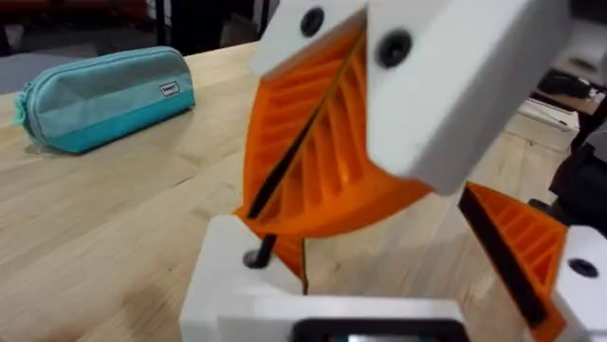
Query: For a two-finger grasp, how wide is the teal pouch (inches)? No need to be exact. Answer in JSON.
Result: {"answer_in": 4}
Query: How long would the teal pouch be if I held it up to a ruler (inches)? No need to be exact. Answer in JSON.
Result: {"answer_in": 9}
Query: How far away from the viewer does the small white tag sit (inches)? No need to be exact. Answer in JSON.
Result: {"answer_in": 19}
